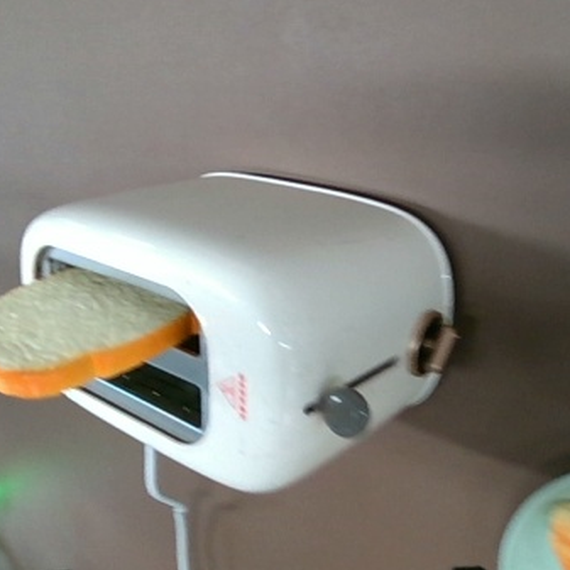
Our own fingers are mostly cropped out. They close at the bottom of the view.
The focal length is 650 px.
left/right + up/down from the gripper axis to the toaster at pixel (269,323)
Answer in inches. left 0.3 inches; up 1.7 inches
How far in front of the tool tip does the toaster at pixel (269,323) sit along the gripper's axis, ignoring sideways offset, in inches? approx. 5.4 inches
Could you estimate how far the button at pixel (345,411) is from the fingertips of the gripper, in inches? approx. 5.5 inches
